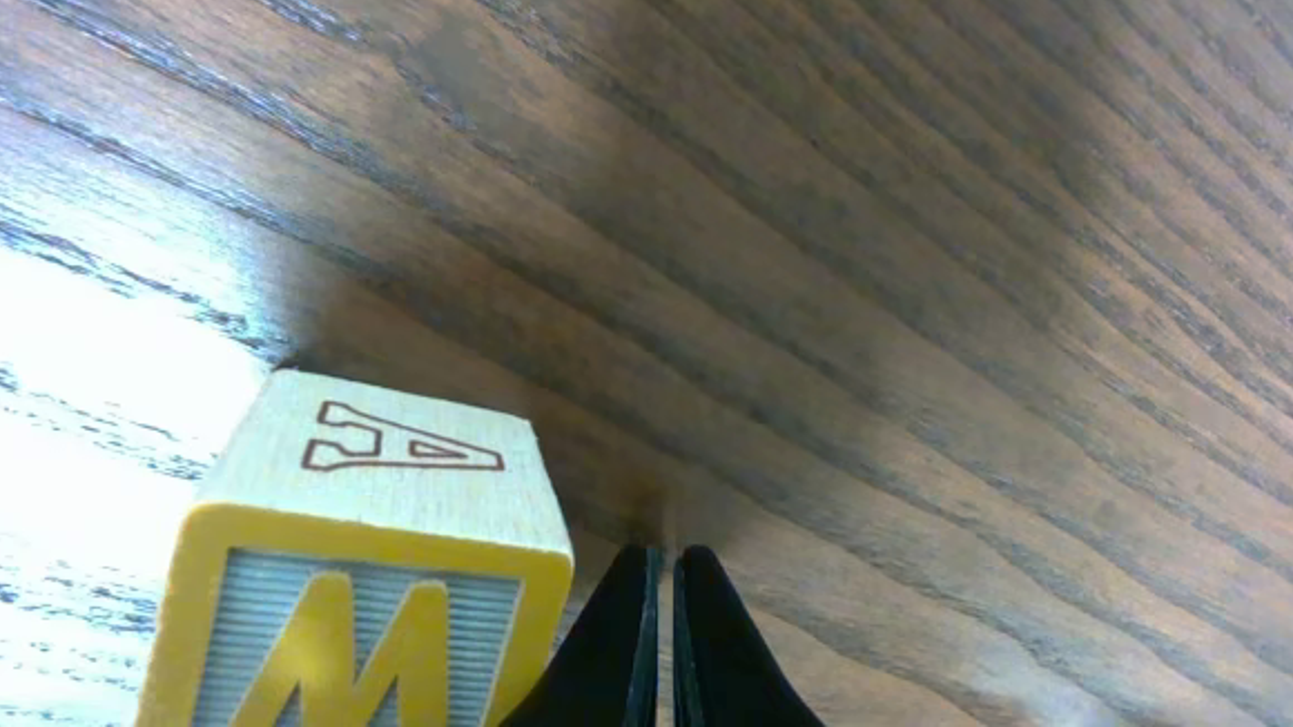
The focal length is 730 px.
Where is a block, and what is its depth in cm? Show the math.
Position in the image: (371, 583)
Opposite edges: (179, 539), (556, 618)
Size in pixels = √((556 - 179)² + (618 - 539)²) = 385 px
Physical size ≈ 3.0 cm
Distance from the camera = focal length · physical size / size in pixels = 730 · 3.0 / 385 = 5.7 cm
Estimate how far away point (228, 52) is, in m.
0.069
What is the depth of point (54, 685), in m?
0.080
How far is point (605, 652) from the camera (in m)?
0.065
